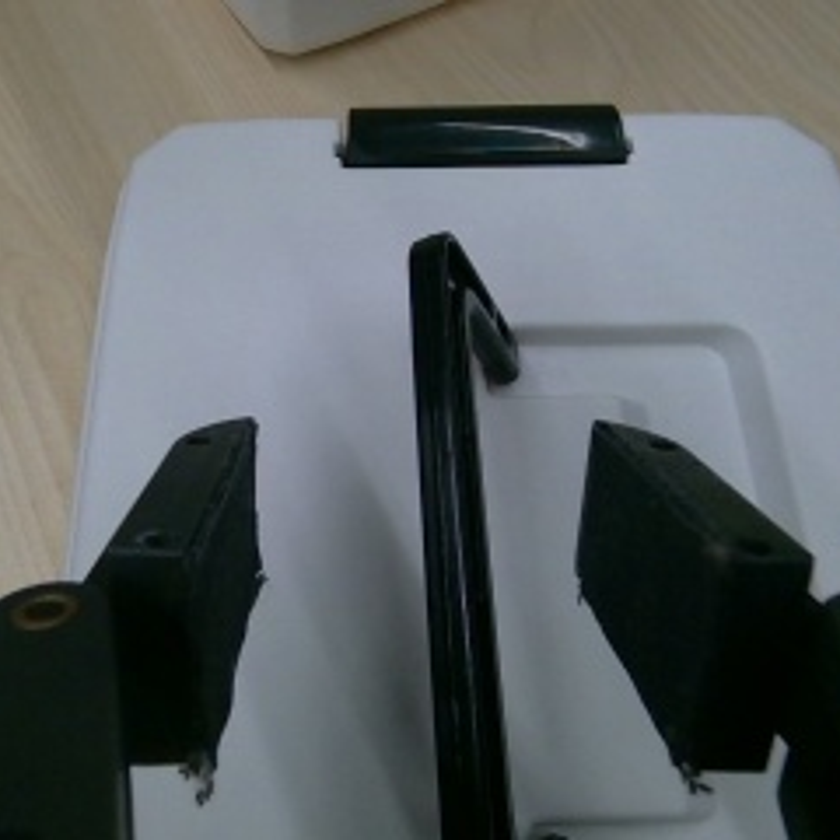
To approach the lid from the side away from the black latch, do I come in from the right or left, in the camera view? -> left
After rotating the picture half a turn, is the lid on the left or right of the black latch? -> right
